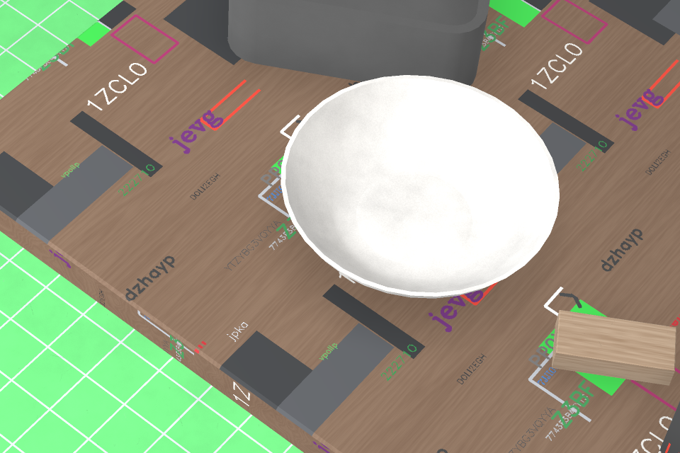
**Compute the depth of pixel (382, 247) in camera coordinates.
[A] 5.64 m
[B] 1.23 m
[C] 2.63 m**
B

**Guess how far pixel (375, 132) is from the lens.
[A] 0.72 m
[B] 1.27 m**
B

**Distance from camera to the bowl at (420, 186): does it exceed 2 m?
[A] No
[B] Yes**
A

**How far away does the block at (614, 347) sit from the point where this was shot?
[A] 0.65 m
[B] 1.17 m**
B

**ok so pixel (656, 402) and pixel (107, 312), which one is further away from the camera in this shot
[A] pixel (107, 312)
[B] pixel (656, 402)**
A

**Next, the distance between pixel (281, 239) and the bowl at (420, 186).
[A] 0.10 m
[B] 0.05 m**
A

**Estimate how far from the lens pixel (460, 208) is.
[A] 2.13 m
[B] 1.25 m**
B

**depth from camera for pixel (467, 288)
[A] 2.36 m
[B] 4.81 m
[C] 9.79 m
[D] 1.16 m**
D

